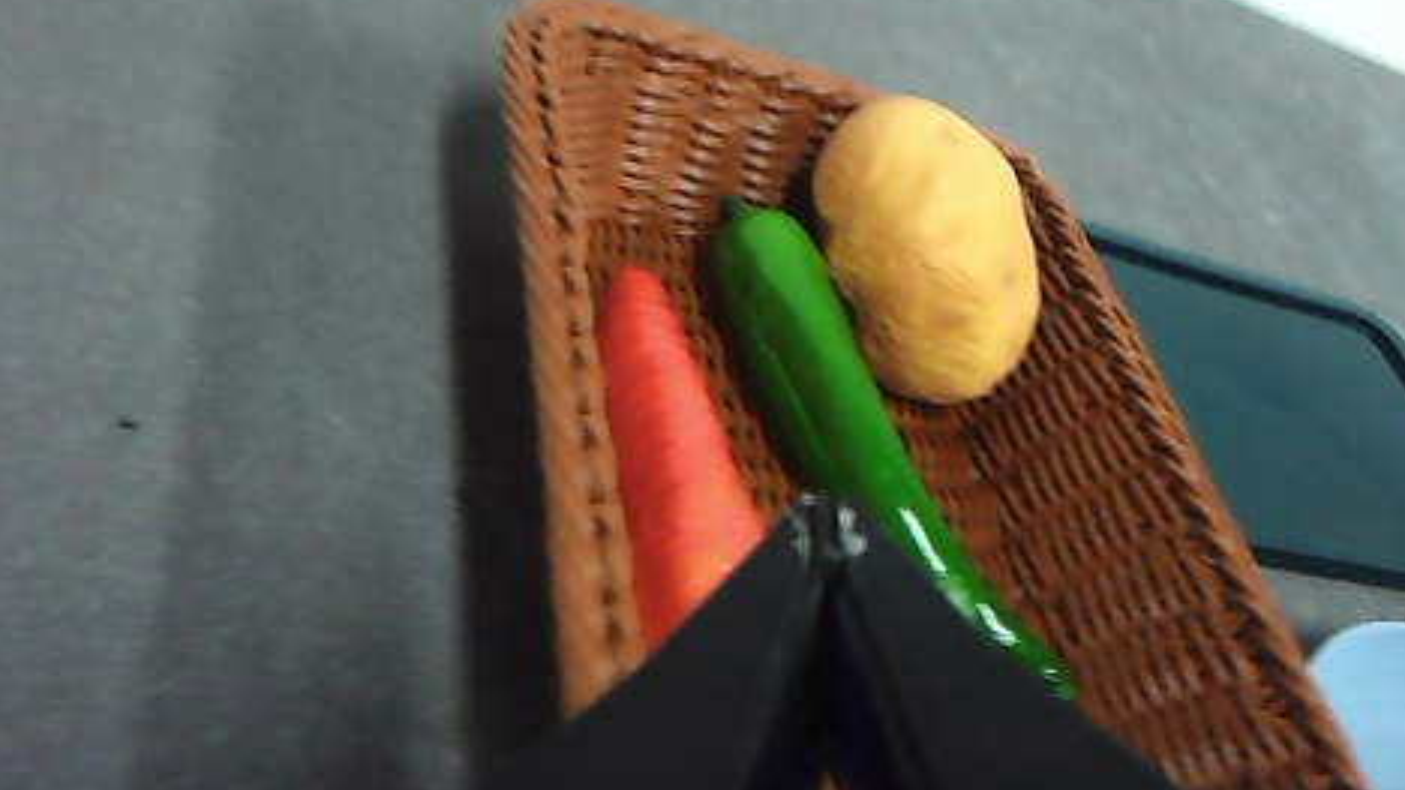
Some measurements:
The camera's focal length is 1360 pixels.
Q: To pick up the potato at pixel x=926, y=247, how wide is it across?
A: 6.0 cm
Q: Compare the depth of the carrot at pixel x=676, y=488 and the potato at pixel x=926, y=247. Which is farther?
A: the potato
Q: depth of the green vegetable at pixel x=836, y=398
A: 35.5 cm
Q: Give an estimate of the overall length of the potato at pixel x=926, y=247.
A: 9.2 cm
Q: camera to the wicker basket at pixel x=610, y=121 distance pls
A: 39.7 cm
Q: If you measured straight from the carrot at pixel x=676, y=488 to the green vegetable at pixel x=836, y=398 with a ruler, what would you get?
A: 7.0 cm
